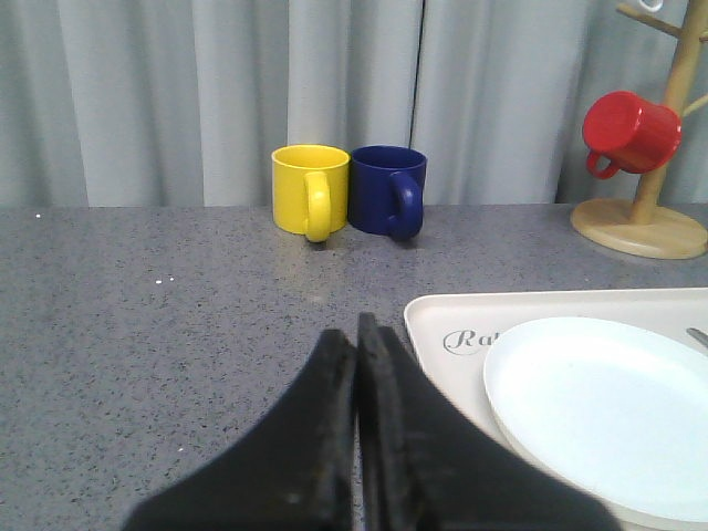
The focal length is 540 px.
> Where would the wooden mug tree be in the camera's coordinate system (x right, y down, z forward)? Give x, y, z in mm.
(329, -16, 636)
